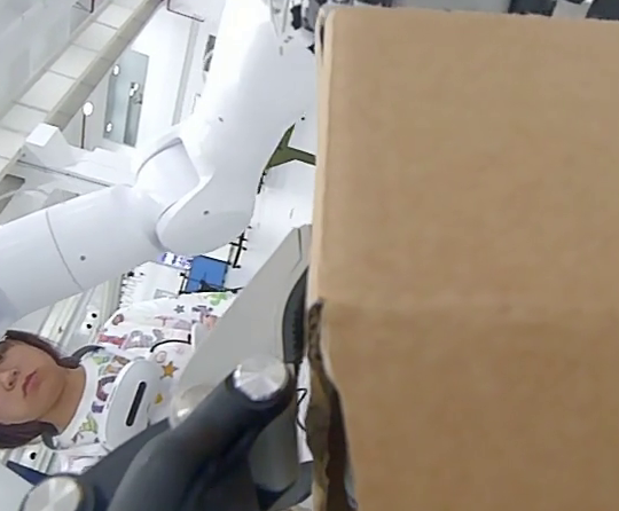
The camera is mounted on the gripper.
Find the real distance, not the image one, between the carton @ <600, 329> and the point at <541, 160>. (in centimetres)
3.1 cm
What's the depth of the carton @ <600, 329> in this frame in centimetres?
5.9 cm
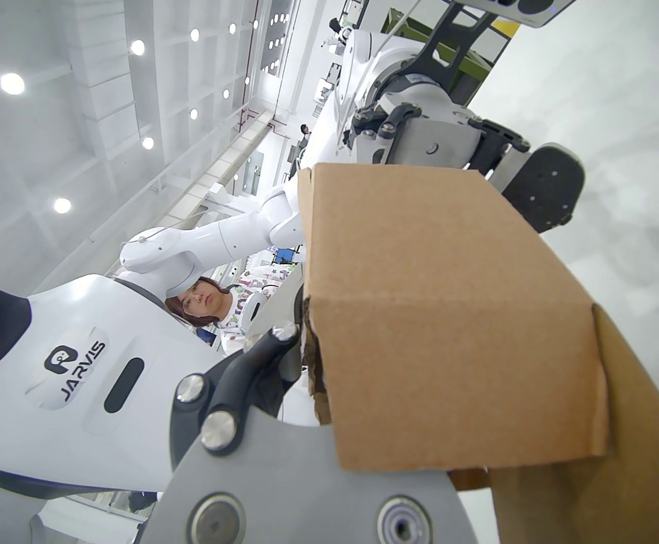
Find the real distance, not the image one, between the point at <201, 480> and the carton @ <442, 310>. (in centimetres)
6.5 cm
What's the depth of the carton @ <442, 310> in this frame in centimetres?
5.9 cm
